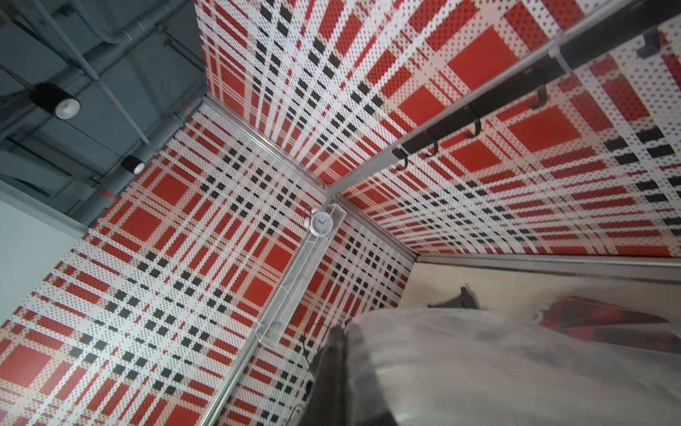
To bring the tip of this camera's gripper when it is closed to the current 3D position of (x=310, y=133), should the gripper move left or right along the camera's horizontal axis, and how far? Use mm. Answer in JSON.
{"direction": "left", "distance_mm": 90}

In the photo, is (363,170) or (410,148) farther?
(363,170)

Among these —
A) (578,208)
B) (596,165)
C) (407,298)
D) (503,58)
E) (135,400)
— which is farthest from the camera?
(407,298)

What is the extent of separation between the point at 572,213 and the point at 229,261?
87.3 centimetres

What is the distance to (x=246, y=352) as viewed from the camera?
2.399ft

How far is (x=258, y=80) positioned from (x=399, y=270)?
2.715 ft

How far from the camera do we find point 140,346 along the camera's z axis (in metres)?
0.643

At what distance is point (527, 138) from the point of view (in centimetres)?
38.3

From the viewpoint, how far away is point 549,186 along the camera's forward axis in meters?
0.438

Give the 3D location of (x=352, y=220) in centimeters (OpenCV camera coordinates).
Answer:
(4.0, 4.2, 94.9)

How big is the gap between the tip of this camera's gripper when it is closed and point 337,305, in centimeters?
84.4

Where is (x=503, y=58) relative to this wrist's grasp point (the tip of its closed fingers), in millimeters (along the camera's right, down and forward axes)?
(206, -231, 209)

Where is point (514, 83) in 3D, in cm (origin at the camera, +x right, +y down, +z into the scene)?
(21.8, -15.0, 30.3)

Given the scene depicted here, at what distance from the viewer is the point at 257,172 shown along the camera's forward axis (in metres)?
0.830

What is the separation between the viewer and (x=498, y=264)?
687mm

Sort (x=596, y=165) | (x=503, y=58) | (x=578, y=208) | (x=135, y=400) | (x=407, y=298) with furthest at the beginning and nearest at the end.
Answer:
(x=407, y=298) → (x=135, y=400) → (x=578, y=208) → (x=596, y=165) → (x=503, y=58)

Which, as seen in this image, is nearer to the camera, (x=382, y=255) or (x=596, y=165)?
(x=596, y=165)

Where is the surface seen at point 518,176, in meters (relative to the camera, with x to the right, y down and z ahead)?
(0.333, -0.058, 0.452)

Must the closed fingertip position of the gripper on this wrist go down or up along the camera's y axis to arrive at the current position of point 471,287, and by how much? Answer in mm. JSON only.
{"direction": "down", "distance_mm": 166}

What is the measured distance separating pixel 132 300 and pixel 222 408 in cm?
38.6

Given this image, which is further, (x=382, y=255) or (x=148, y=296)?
(x=382, y=255)

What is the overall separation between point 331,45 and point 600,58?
35.3cm

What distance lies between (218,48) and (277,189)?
412 millimetres

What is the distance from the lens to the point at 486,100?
1.111 feet

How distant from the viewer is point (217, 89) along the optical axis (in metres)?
0.720

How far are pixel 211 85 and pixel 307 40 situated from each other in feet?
1.463

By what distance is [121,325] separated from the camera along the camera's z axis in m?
0.632
